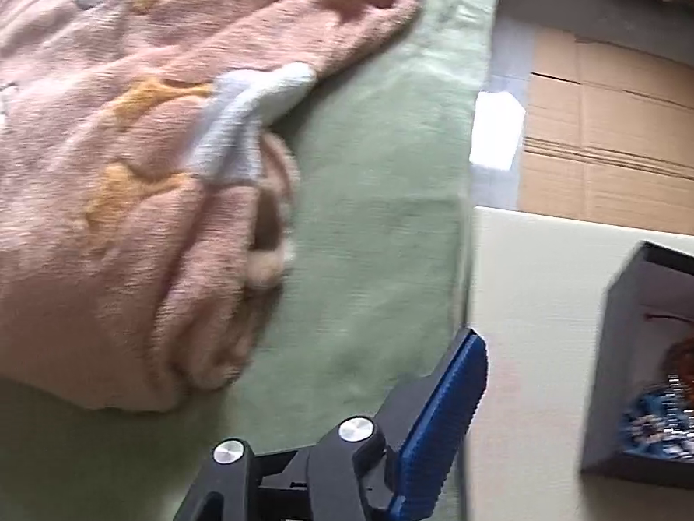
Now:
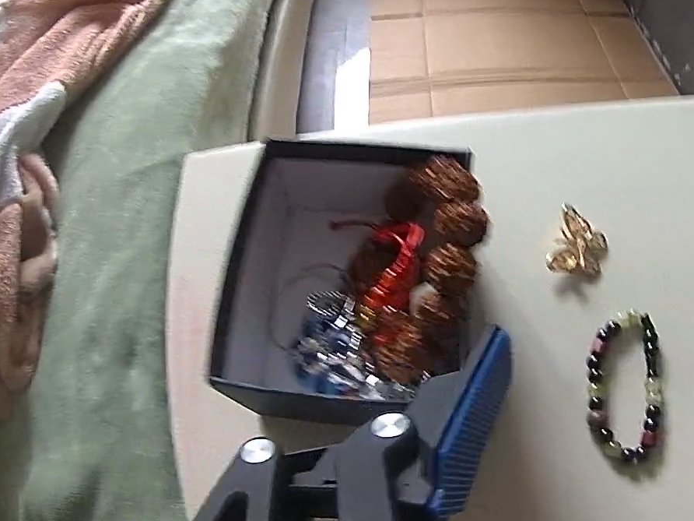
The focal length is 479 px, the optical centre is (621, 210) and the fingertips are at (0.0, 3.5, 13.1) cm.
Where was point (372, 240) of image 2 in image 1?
out of view
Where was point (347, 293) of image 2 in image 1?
[680, 382]
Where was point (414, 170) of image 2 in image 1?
out of view
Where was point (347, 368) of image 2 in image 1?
[685, 443]
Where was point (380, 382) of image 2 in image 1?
out of view
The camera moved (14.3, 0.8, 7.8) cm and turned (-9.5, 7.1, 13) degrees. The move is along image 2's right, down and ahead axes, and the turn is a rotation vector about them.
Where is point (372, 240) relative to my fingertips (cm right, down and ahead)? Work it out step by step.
In image 1: out of view, so can't triangulate
Depth by eye ≈ 20.8 cm
Right of the camera ≈ -12.0 cm
Down from the camera ≈ 1.4 cm
From the fingertips = (right, down, depth) − fingertips = (-12.0, 1.4, 20.8) − (0.0, 3.5, 13.1) = (-12.0, -2.1, 7.7) cm
Between the fingers? no
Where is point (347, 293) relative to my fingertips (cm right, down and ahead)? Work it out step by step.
In image 1: (680, 382)
Lens distortion: too large to triangulate
Depth by eye ≈ 19.7 cm
Right of the camera ≈ -12.9 cm
Down from the camera ≈ 3.9 cm
From the fingertips = (right, down, depth) − fingertips = (-12.9, 3.9, 19.7) − (0.0, 3.5, 13.1) = (-12.9, 0.4, 6.6) cm
Between the fingers? no
